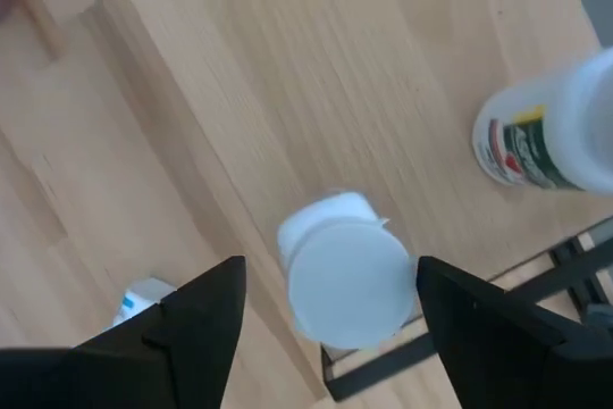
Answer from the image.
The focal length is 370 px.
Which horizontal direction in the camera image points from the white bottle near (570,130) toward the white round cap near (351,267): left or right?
left

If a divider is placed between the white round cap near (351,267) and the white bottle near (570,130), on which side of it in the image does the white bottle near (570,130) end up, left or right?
right

